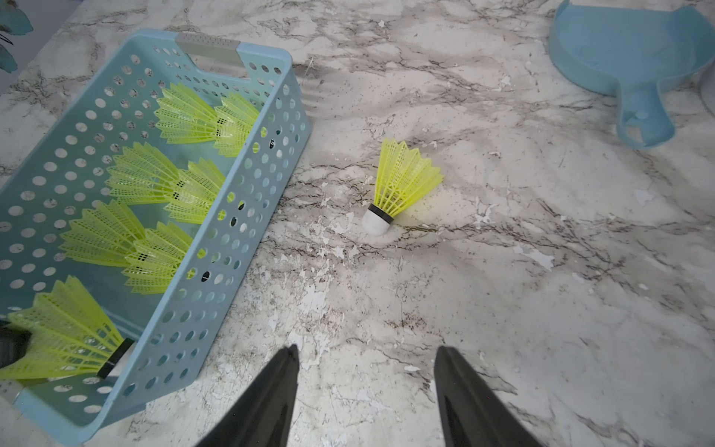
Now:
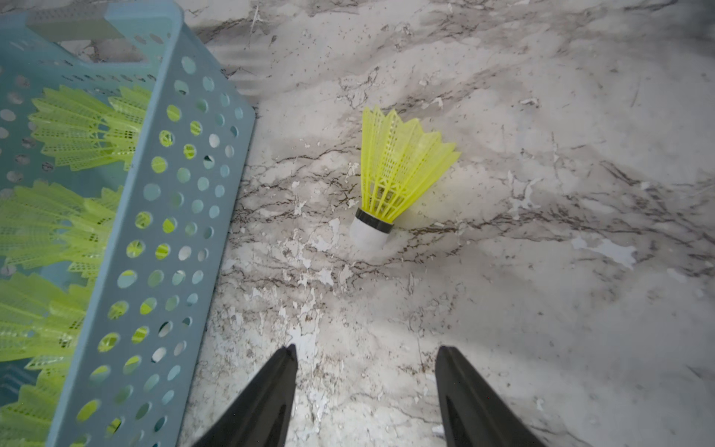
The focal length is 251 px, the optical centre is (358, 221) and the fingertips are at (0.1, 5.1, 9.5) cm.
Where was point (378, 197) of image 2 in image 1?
[386, 196]
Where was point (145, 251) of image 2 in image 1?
[225, 217]
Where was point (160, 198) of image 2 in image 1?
[242, 185]
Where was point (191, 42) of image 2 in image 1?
[290, 76]
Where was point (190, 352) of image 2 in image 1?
[229, 298]
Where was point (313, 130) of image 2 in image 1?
[343, 149]
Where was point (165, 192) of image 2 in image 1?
[245, 181]
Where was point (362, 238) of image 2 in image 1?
[371, 224]
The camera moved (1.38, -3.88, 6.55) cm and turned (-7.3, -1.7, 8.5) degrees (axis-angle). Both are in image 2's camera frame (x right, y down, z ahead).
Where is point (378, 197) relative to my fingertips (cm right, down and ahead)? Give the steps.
In image 1: (386, 196)
Lens distortion: small
With the camera's turn undone = (386, 196) rotated by (7.3, 1.7, -8.5) degrees = (388, 159)
Disparity in y = 159 − 197 = -38 px
Pixels from centre = 159 − 221 = -62 px
Depth = (focal length × move down − pixels from centre × move ahead) / disparity = (251 × (-3.88) − (-62) × 6.55) / (-38) = (-973.88 − (-406.1)) / (-38) = -567.78 / (-38) = 14.9 cm
Right of the camera = (x − centre x) × depth / focal length = (378 − 358) × 14.9 / 251 = 1.2 cm
Down from the camera = (y − centre y) × depth / focal length = (197 − 221) × 14.9 / 251 = -1.4 cm
Offset = (right, down, depth) − fingertips = (1.2, -1.4, 14.9) − (0.1, 5.1, 9.5) = (1.1, -6.5, 5.4) cm
Would closing now pinch that exact spot? no
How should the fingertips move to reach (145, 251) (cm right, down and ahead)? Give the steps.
In image 1: (225, 217)
Lens distortion: small
With the camera's turn undone = (225, 217) rotated by (7.3, 1.7, -8.5) degrees = (232, 204)
Disparity in x = 232 − 145 = 87 px
Pixels from centre = 232 − 358 = -126 px
Depth = (focal length × move right − pixels from centre × move ahead) / disparity = (251 × 1.38 − (-126) × 6.55) / 87 = (346.38 − (-825.3)) / 87 = 1171.68 / 87 = 13.5 cm
Right of the camera ≈ -11.6 cm
Down from the camera ≈ 1.5 cm
Offset = (right, down, depth) − fingertips = (-11.6, 1.5, 13.5) − (0.1, 5.1, 9.5) = (-11.7, -3.6, 4.0) cm
Would closing now pinch that exact spot? no
